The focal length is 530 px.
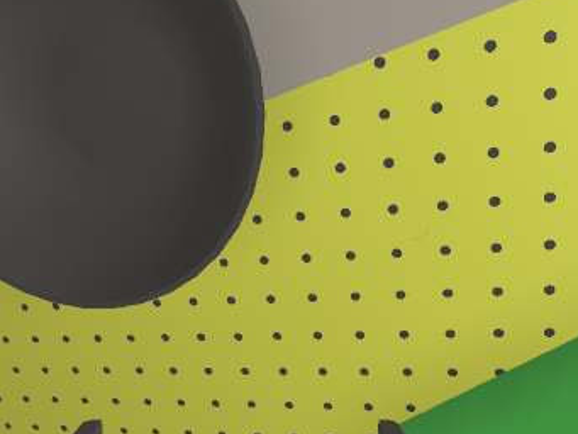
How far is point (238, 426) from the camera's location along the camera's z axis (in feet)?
0.990

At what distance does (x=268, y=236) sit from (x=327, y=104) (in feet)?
0.229

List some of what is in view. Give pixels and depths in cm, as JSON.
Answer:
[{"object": "bowl", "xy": [65, 80], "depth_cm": 25.0}]

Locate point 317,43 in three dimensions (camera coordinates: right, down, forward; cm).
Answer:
(1.2, -7.3, 22.6)

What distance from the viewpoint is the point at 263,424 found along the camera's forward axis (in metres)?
0.297

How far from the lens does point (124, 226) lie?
0.832 ft

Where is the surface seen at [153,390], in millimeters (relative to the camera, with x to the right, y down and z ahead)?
(-79, 101, 306)

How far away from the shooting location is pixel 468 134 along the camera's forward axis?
0.226 metres

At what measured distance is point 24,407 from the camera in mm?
333

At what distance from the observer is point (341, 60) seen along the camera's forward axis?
226 mm

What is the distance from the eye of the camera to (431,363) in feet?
0.866

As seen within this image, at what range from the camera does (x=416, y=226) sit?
0.798 ft
